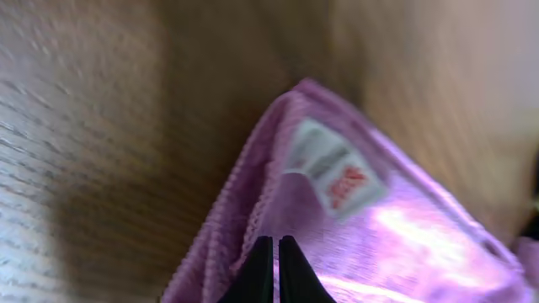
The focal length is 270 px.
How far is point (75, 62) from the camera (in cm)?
6.8
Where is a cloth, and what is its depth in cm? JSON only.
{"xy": [408, 252], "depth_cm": 16.3}
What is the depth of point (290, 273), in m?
0.06
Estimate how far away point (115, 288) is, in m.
0.09
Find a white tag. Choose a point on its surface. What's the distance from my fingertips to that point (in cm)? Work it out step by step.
Where the fingertips would meet: pixel (268, 249), depth ≈ 9.5 cm
White tag: pixel (326, 159), depth ≈ 11.1 cm
Forward = object depth - fingertip depth = 11.1 - 9.5 = 1.6 cm
Right of the fingertips ≈ 2.3 cm
Down from the fingertips ≈ -3.1 cm
Straight-line distance = √(forward² + right² + down²) = √(1.6² + 2.3² + (-3.1)²) = 4.2 cm
